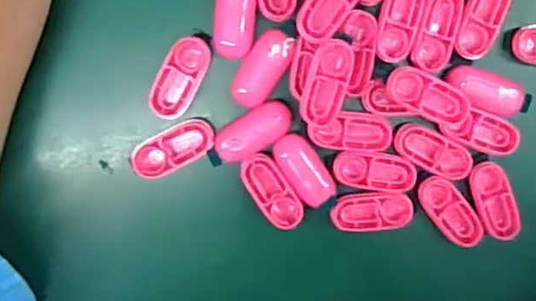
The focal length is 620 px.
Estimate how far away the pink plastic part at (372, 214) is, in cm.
26.2
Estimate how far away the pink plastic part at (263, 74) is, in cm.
24.7
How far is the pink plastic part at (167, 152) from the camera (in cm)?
24.9
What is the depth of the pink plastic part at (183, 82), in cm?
24.5
